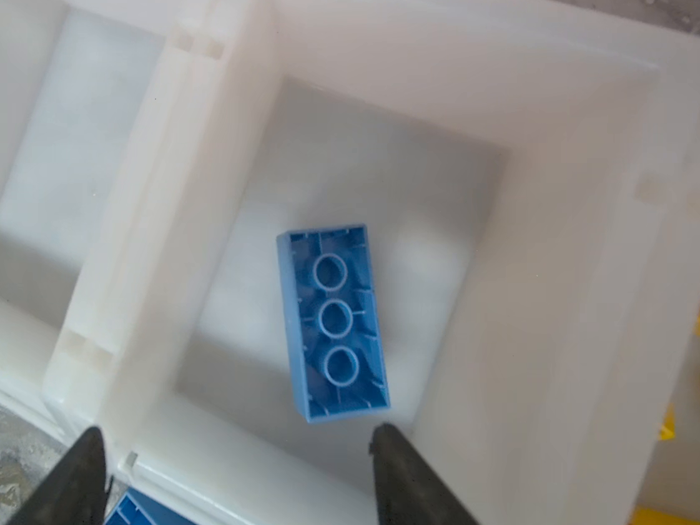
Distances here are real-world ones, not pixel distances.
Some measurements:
how far the spot at pixel (10, 170) from the spot at pixel (458, 444)
Answer: The segment joining the spot at pixel (10, 170) and the spot at pixel (458, 444) has a length of 0.224 m.
Compared with the spot at pixel (207, 152), is the spot at pixel (347, 98) farther from the camera? (yes/no)
Answer: yes
What distance is there between the spot at pixel (263, 15) and the spot at pixel (207, 152)?
Answer: From the spot at pixel (263, 15) to the spot at pixel (207, 152) it is 0.045 m.
Can you tell me whether the spot at pixel (471, 460) or the spot at pixel (10, 170) is closer to the camera?
Answer: Of the two, the spot at pixel (471, 460) and the spot at pixel (10, 170), the one nearest the camera is the spot at pixel (471, 460).
When you look at this picture and think about how far things are from the camera, which would you say is nearer, the spot at pixel (458, 444) or the spot at pixel (263, 15)?
Answer: Checking the spot at pixel (458, 444) against the spot at pixel (263, 15), the one with less depth is the spot at pixel (263, 15).
what is distance between the spot at pixel (347, 98) and the spot at pixel (471, 460)
Answer: The actual distance between the spot at pixel (347, 98) and the spot at pixel (471, 460) is close to 0.131 m.
